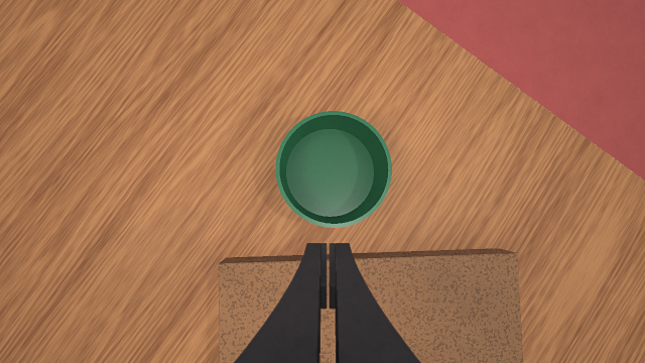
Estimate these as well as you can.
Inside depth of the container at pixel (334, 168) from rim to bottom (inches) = 1.4
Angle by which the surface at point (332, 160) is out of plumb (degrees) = 90
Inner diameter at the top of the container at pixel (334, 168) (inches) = 3.4
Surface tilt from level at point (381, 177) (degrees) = 86
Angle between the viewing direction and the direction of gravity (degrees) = 5
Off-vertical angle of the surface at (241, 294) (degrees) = 90
